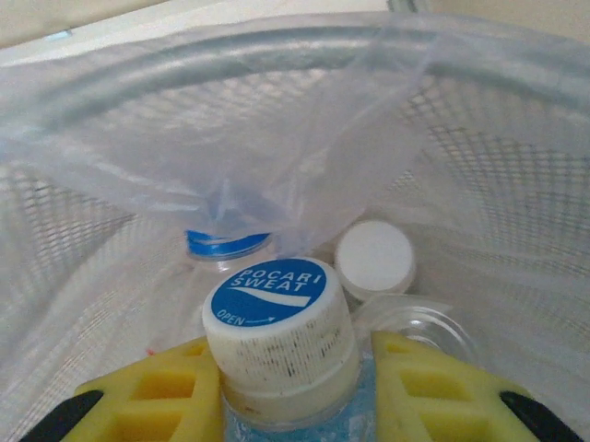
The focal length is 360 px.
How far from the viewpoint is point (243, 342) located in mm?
63

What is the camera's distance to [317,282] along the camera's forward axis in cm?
7.2

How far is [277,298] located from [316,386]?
0.056 ft

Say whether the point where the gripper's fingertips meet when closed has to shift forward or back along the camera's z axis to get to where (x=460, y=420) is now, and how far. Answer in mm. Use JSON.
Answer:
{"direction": "back", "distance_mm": 39}

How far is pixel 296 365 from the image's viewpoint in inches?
2.49

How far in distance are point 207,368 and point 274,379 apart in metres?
0.01

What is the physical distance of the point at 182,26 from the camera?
36.6cm

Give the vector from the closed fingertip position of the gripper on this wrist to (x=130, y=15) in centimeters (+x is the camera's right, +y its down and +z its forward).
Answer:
(-17.2, -25.0, 28.3)

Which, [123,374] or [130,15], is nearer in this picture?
[123,374]

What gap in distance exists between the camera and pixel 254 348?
0.205ft

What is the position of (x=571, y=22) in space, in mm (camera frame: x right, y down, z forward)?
(192, -138, 249)

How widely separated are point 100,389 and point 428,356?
0.06m

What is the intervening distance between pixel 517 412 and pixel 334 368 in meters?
0.03

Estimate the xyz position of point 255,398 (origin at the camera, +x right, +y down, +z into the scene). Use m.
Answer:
(-0.007, 0.033, 0.066)

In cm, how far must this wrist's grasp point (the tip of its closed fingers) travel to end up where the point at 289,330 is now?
3.5

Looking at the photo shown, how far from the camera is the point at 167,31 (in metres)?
0.36

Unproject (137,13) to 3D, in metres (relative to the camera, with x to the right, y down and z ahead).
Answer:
(-0.163, -0.218, 0.376)

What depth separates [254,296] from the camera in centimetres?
7.2

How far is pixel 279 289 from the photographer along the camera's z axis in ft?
0.24

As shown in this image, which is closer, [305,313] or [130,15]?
[305,313]

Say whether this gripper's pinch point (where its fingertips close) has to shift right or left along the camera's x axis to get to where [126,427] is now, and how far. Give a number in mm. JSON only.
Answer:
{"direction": "left", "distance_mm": 27}

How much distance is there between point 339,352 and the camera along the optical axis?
0.07 meters

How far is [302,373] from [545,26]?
1.078 ft

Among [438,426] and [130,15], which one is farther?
[130,15]
